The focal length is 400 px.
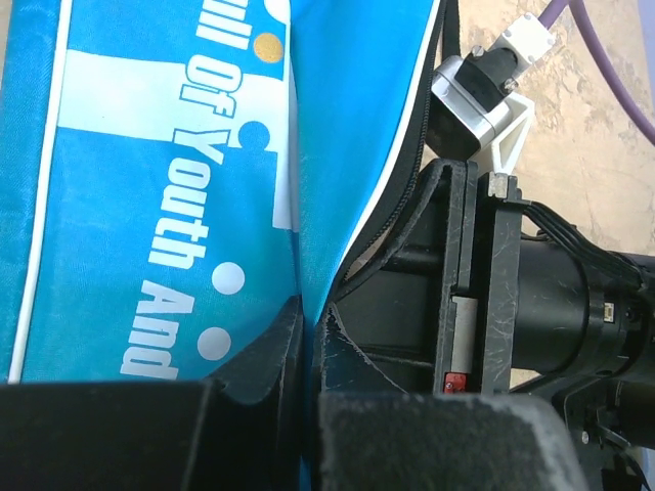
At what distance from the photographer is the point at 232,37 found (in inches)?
6.13

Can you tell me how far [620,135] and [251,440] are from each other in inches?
22.32

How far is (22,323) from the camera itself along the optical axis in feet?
0.423

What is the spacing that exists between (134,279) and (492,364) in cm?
12.7

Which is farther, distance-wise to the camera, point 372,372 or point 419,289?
point 419,289

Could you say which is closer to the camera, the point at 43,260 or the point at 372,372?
the point at 372,372

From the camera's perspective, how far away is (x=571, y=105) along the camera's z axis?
405mm

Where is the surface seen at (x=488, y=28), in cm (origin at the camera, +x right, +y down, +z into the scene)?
(13.2, -18.9, 33.8)

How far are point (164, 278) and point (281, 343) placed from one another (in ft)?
0.199

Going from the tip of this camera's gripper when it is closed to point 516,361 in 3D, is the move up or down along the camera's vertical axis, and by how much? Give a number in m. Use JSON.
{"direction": "down", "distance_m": 0.020}

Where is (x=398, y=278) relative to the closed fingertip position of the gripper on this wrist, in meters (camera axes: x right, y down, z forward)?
(0.033, -0.013, 0.007)

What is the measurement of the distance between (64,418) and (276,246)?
118 mm

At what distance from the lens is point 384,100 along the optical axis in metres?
0.138

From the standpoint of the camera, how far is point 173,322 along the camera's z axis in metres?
0.138

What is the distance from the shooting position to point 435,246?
151 millimetres

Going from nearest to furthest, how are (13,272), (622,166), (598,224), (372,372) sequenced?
1. (372,372)
2. (13,272)
3. (598,224)
4. (622,166)

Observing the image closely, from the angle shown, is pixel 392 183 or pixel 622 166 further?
pixel 622 166

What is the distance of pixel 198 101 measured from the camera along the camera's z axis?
0.151 metres

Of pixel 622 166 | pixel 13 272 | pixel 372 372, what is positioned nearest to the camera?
pixel 372 372

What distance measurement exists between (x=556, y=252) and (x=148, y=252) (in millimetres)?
155

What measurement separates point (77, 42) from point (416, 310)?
0.530 feet

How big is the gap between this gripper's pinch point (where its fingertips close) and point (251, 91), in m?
0.089

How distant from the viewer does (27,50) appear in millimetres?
142

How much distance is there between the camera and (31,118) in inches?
5.49

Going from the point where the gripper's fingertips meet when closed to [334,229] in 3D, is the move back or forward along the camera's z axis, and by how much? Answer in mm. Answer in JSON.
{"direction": "back", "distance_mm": 19}

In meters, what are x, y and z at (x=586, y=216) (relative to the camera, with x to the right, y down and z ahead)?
(0.256, -0.033, 0.399)

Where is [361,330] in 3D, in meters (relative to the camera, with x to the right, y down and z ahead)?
(0.011, 0.031, 0.152)
